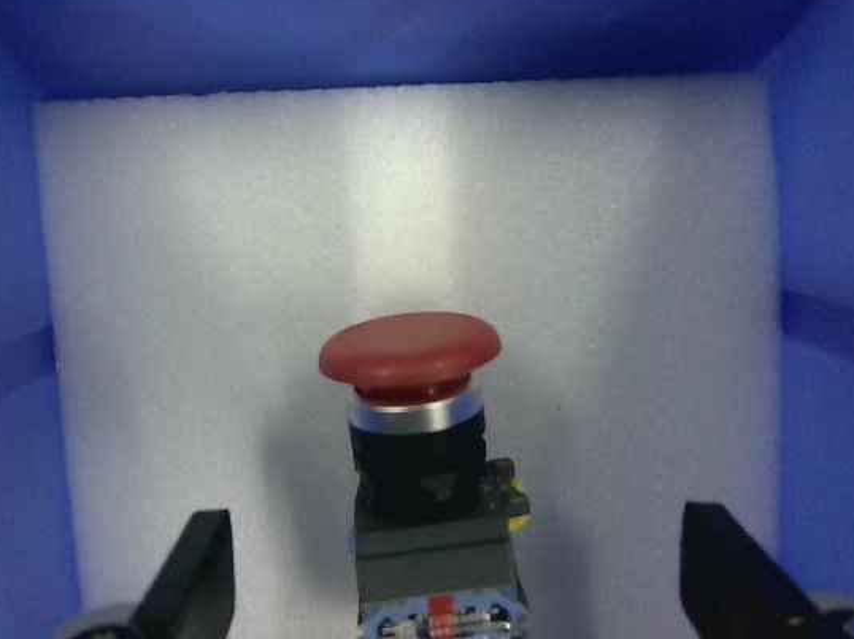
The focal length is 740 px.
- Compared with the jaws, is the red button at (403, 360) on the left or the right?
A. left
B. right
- A. left
